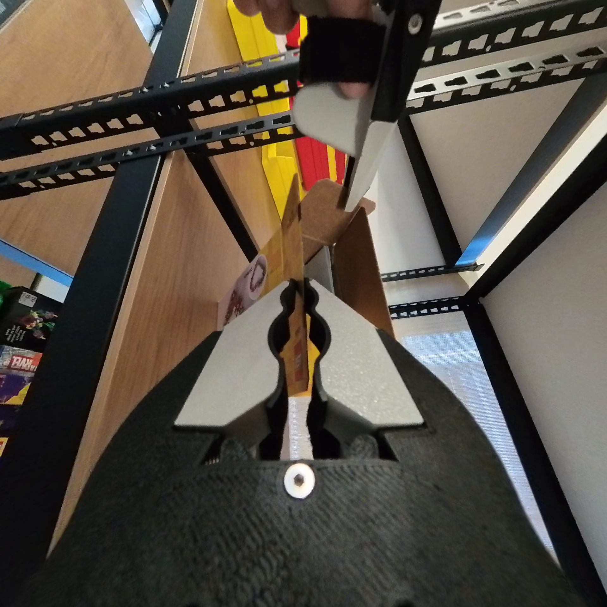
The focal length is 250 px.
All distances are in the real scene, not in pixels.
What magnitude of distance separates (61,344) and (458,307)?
867 mm

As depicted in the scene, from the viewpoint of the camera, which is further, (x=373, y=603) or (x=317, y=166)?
(x=317, y=166)

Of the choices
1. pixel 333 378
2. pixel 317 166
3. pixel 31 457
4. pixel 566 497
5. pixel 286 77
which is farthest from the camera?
pixel 317 166

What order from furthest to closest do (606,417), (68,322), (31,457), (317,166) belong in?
(317,166) → (606,417) → (68,322) → (31,457)

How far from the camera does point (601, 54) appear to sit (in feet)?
0.786

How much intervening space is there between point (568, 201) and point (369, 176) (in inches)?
18.99

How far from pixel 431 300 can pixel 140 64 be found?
1516mm

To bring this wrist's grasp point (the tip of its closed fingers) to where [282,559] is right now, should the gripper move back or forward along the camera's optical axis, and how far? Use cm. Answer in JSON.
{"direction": "back", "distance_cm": 11.2}

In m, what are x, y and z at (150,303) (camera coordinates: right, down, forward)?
(-0.137, 0.000, 0.228)

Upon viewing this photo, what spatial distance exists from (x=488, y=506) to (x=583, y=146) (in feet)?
2.120

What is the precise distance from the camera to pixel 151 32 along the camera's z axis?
7.291ft

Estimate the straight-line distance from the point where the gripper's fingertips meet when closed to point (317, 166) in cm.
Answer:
96.8

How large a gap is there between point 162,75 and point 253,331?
0.458 meters

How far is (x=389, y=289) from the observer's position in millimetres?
840

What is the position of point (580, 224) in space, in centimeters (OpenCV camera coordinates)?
(47.3, -13.5, 43.5)

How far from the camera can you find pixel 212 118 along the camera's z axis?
0.438 metres

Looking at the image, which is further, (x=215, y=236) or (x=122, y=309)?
(x=215, y=236)

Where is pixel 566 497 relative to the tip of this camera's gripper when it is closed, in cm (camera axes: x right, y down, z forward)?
(55.5, 42.1, 38.3)

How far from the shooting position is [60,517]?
0.473 feet

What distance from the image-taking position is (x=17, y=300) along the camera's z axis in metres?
0.463

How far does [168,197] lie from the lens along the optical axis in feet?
0.902

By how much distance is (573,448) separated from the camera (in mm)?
501

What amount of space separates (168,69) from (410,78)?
41.0 centimetres

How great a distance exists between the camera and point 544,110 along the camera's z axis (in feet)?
1.490

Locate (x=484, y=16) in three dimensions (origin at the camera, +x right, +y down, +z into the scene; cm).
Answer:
(20.7, -32.8, 29.1)

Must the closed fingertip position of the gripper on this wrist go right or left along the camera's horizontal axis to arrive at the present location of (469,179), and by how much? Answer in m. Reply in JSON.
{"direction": "right", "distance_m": 0.472}

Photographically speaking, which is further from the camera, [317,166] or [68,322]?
[317,166]
